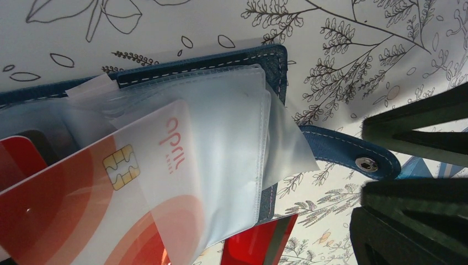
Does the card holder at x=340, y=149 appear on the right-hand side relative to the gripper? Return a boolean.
True
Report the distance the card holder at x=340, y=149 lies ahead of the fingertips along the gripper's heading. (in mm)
27 millimeters.
